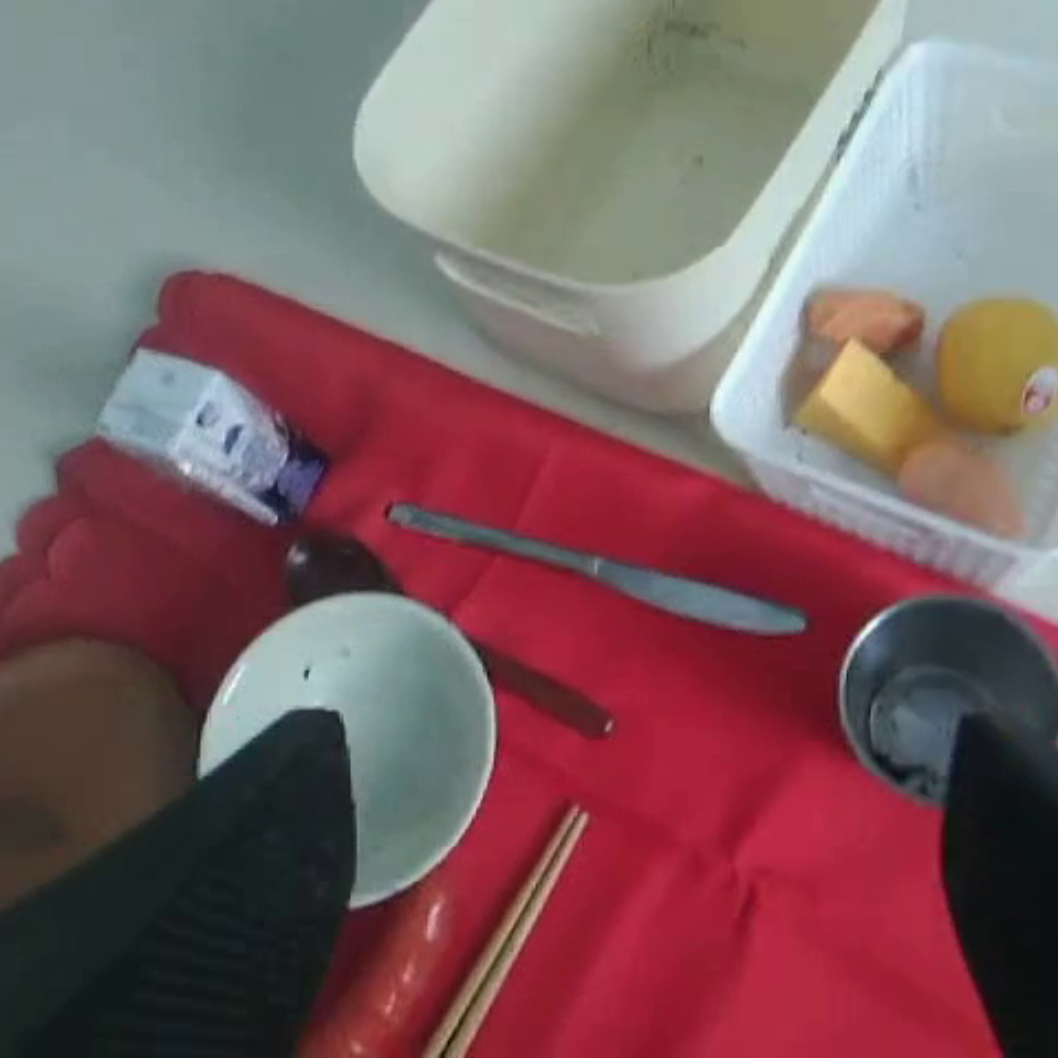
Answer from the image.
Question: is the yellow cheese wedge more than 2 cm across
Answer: yes

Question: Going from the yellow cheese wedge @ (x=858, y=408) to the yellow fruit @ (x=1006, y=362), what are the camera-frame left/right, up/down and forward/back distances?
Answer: 5.7 cm right; 1.8 cm up; 2.3 cm back

